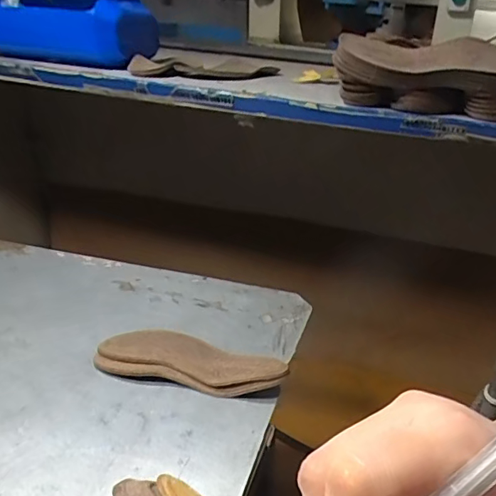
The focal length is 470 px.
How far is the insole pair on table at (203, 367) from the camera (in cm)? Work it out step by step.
Endpoints: (98, 344), (281, 382)
Real size ≈ 23.1 cm
Apparent size = sqrt((281 - 98)^2 + (382 - 344)^2) = 187 px
Depth = focal length * real size / apparent size = 470 * 23.1 / 187 = 58.1 cm
